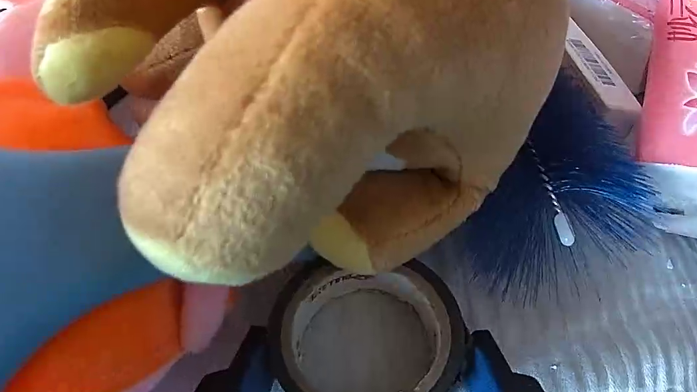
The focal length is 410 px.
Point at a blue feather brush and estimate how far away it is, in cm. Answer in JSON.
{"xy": [572, 192], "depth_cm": 11.7}
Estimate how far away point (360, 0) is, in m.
0.045
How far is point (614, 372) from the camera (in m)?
0.114
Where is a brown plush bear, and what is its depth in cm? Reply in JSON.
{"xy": [384, 6], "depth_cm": 4.6}
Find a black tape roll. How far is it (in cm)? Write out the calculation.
Location: (320, 282)
Edges: (268, 347), (468, 348)
Apparent size = sqrt((468 - 268)^2 + (348 - 347)^2) = 200 px
Physical size: about 5.4 cm
Distance = focal length * physical size / apparent size = 410 * 5.4 / 200 = 11.1 cm
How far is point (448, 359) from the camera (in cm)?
10.5
